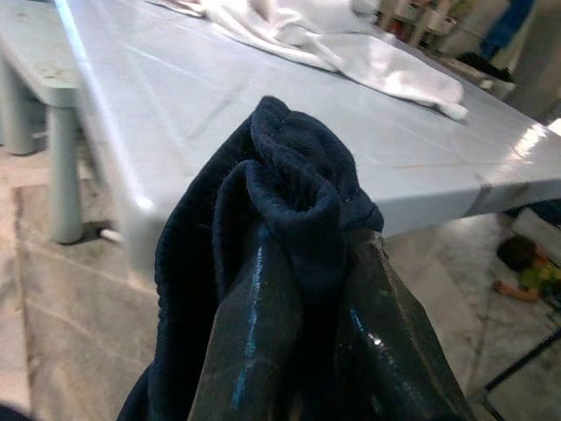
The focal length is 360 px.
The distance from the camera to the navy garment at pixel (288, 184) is 76 mm.
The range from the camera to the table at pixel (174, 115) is 235 mm.
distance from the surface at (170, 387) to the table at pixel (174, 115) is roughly 186 mm
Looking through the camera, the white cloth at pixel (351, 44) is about 449 mm away.
